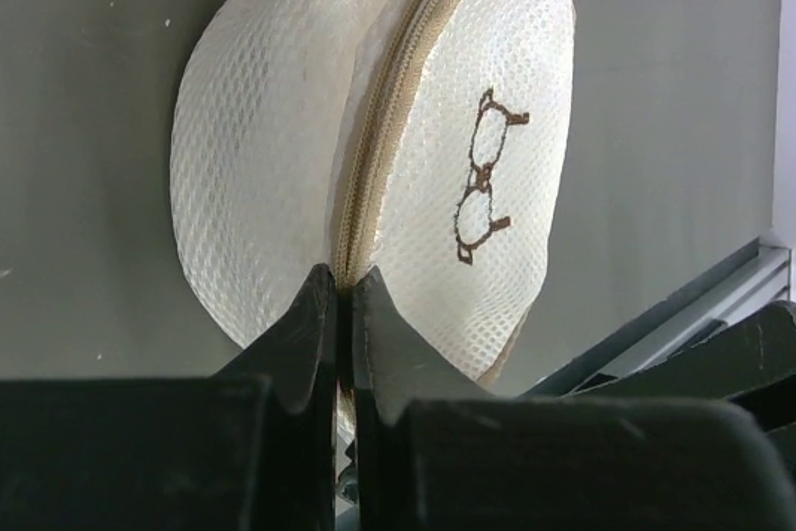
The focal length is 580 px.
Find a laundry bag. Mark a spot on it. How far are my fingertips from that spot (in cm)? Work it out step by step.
Where the fingertips would meet: at (345, 279), depth ~ 14.9 cm
Laundry bag: at (371, 109), depth ~ 12.1 cm
Forward = object depth - fingertip depth = 12.1 - 14.9 = -2.8 cm
Right of the fingertips ~ 0.5 cm
Down from the fingertips ~ -3.9 cm
Distance = sqrt(forward**2 + right**2 + down**2) = sqrt((-2.8)**2 + 0.5**2 + (-3.9)**2) = 4.8 cm
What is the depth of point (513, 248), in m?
0.203
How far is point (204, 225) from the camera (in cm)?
17.9
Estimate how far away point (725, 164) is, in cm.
51.5
